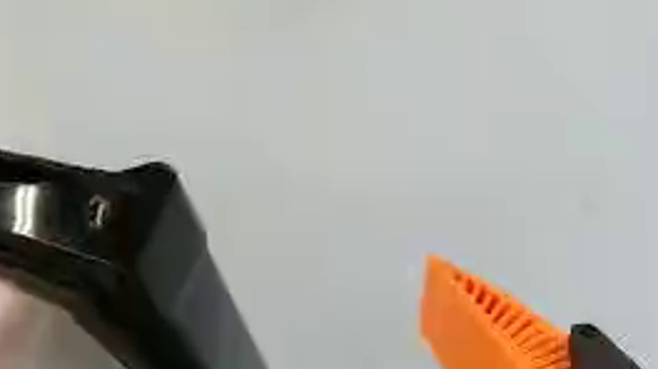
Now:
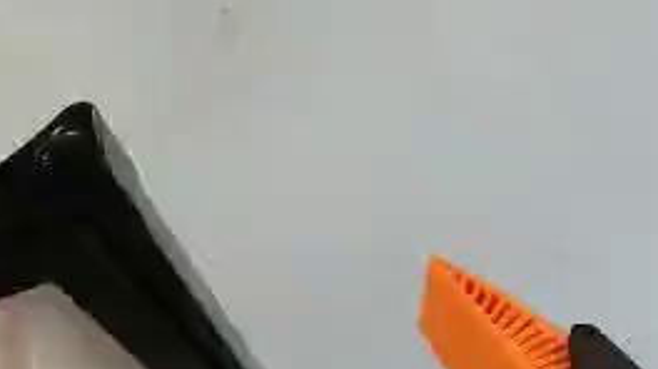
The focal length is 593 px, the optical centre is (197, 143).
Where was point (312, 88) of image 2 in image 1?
[395, 15]
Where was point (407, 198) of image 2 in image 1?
[460, 127]
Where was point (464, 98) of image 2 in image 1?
[542, 50]
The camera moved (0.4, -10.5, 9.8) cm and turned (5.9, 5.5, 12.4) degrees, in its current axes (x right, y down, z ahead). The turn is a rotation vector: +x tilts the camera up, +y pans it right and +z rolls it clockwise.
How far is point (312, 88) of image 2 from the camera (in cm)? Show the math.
Same point in image 1: (395, 15)
Lens distortion: small
Without the rotation = (395, 15) rotated by (-5.9, -5.5, -12.4) degrees = (307, 48)
Parallax in y = 48 - 88 = -40 px
Pixels from centre = 48 - 143 = -95 px
Depth = (focal length · move down - pixels from centre · move ahead) / parallax = (593 · (-10.5) - (-95) · 9.8) / (-40) = (-6226.5 - (-931)) / (-40) = -5295.5 / (-40) = 132.4 cm
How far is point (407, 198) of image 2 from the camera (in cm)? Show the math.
Same point in image 1: (460, 127)
Lens distortion: small
Without the rotation = (460, 127) rotated by (-5.9, -5.5, -12.4) degrees = (392, 139)
Parallax in y = 139 - 198 = -59 px
Pixels from centre = 139 - 143 = -4 px
Depth = (focal length · move down - pixels from centre · move ahead) / parallax = (593 · (-10.5) - (-4) · 9.8) / (-59) = (-6226.5 - (-39.2)) / (-59) = -6187.3 / (-59) = 104.9 cm
